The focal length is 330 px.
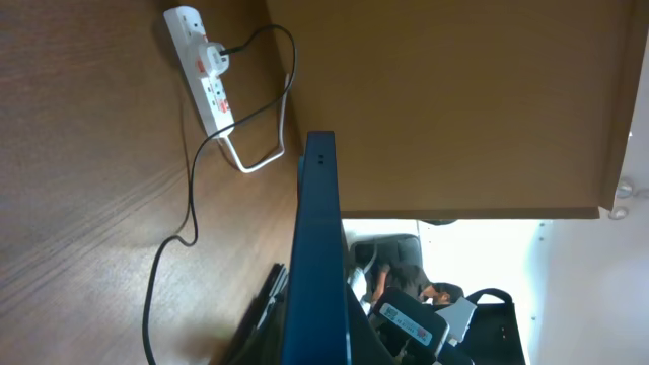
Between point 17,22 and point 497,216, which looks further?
point 497,216

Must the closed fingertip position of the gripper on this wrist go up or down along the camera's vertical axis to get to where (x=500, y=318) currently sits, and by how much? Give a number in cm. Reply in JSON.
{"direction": "down", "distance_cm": 6.7}

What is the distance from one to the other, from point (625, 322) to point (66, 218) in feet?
12.961

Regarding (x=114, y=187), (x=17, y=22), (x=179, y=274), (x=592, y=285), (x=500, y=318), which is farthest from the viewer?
(x=592, y=285)

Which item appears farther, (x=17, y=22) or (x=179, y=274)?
(x=179, y=274)

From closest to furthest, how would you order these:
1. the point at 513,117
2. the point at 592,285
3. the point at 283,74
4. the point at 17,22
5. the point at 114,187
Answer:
the point at 17,22 < the point at 114,187 < the point at 513,117 < the point at 283,74 < the point at 592,285

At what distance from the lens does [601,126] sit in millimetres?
745

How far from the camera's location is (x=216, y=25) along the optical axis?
61.2 cm

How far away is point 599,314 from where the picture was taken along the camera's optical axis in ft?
9.299

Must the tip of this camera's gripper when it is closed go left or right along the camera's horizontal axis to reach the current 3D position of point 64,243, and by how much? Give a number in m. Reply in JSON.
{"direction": "left", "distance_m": 0.266}

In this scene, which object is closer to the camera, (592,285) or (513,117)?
(513,117)

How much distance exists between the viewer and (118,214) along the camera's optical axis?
393 millimetres

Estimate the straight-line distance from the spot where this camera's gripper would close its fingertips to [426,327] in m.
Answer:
0.117

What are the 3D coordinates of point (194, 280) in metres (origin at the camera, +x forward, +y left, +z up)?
(0.508, 0.203, -0.151)

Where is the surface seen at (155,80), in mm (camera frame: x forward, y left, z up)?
(464, 240, 145)

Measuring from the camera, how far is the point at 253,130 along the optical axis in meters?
0.715

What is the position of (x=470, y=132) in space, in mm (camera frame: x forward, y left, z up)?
(833, -367, 129)

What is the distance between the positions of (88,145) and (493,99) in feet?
2.631

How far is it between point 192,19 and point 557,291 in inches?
136.23

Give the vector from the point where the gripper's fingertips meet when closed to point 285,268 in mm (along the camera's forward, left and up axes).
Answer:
(704, 96, -173)

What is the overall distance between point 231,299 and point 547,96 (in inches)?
31.81

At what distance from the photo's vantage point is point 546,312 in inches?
116.65

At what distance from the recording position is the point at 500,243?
2818mm

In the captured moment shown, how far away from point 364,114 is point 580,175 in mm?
559

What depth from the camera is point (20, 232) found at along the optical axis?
0.299m

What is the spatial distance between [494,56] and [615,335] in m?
3.464

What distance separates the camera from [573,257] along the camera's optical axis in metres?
2.696
